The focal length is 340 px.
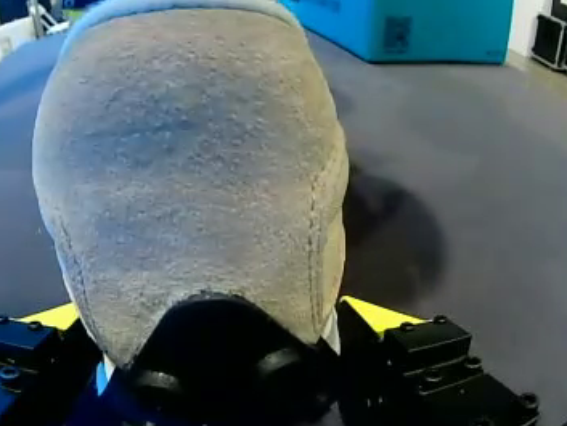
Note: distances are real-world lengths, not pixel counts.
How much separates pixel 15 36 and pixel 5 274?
4480 millimetres

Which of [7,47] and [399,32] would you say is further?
[7,47]

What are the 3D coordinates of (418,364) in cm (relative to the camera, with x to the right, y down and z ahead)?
(3.4, 3.7, 7.3)

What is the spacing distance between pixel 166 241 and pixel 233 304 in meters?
0.02

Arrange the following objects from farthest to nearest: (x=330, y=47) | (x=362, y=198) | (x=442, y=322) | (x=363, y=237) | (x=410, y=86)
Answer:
1. (x=330, y=47)
2. (x=410, y=86)
3. (x=362, y=198)
4. (x=363, y=237)
5. (x=442, y=322)

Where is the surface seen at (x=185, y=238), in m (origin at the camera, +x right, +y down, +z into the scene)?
(-0.019, 0.005, 0.063)

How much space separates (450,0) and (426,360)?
457mm

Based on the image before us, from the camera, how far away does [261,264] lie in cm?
6.9

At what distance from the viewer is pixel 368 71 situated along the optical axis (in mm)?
356

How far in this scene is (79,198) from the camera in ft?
0.19

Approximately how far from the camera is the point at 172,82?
5.6 cm

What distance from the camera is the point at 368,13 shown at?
0.34 metres

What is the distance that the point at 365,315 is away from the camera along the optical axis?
0.326 ft

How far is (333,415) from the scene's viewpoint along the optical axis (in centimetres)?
10.5

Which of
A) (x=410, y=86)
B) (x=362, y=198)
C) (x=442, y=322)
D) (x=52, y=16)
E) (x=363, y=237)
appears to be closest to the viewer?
(x=442, y=322)

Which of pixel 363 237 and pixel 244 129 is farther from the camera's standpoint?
pixel 363 237

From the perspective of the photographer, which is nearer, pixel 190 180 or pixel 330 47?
pixel 190 180

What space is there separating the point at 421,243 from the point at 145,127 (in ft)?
0.50

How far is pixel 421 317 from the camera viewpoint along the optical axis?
0.14 meters

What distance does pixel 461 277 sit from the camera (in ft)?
0.50

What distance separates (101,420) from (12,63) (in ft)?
2.33

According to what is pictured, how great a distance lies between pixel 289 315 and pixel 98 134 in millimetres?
56

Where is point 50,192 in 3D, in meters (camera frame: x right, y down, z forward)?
(-0.048, -0.003, 0.059)
